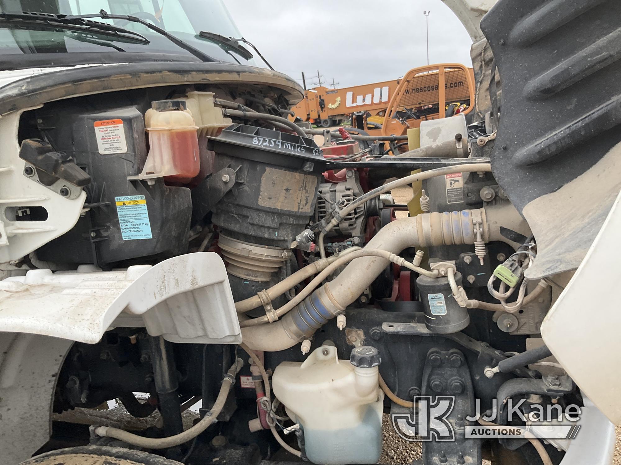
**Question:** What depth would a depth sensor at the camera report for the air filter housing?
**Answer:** 1.9 meters

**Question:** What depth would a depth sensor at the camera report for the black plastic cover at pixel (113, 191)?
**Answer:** 1.7 meters

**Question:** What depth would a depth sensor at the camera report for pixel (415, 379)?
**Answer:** 2.0 meters

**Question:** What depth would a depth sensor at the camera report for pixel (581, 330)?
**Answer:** 1.2 meters

